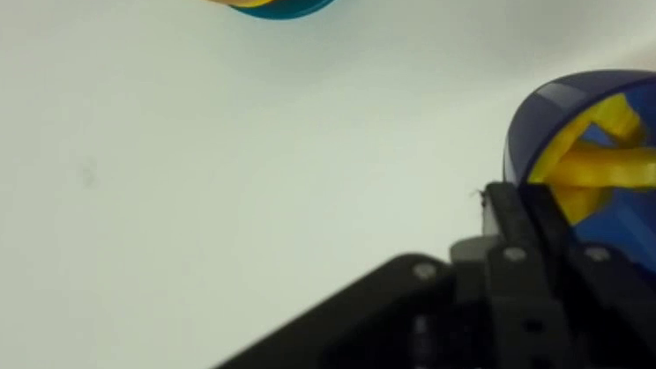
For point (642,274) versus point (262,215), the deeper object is point (262,215).
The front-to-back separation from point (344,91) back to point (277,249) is 6.2 cm.
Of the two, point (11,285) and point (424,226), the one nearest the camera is point (424,226).
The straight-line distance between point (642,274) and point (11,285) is 45.7 cm.
